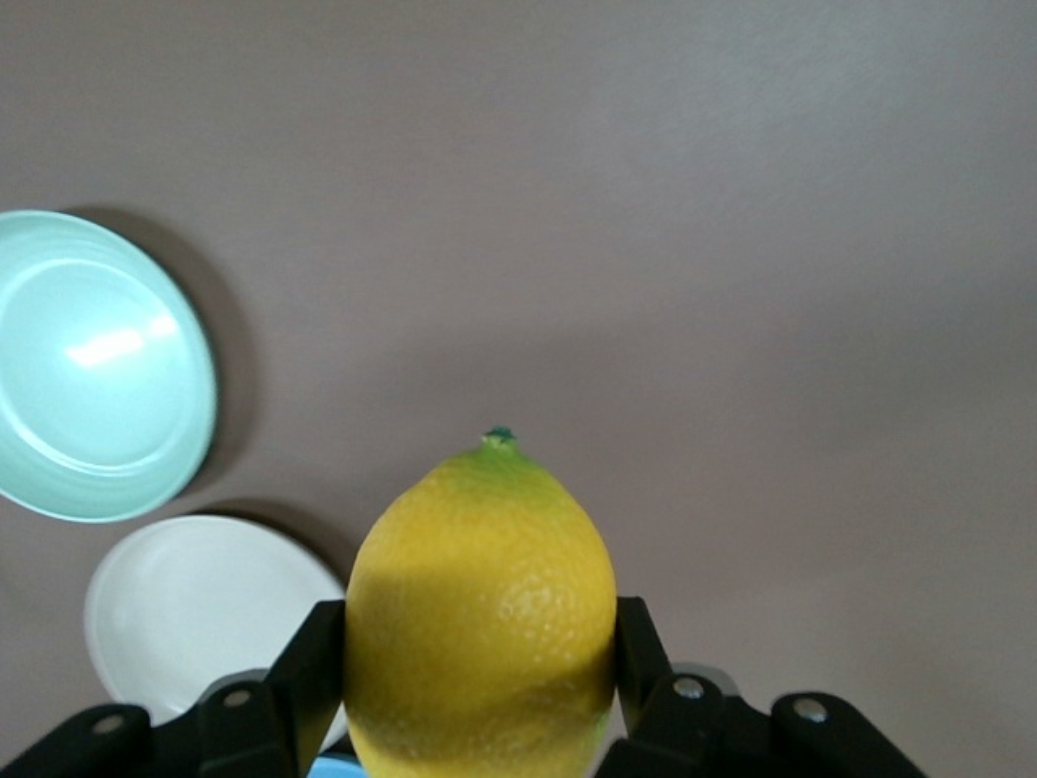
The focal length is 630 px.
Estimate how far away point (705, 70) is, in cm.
32.2
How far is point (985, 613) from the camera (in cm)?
37.6
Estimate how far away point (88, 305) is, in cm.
38.2
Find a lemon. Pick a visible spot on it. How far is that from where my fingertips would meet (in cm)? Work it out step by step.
Where the fingertips would meet: pixel (481, 619), depth ≈ 16.4 cm
Lemon: pixel (480, 595), depth ≈ 11.9 cm
Forward = object depth - fingertip depth = 11.9 - 16.4 = -4.5 cm
Right of the fingertips ≈ 0.3 cm
Down from the fingertips ≈ -2.1 cm
Straight-line distance = √(forward² + right² + down²) = √((-4.5)² + 0.3² + (-2.1)²) = 5.0 cm
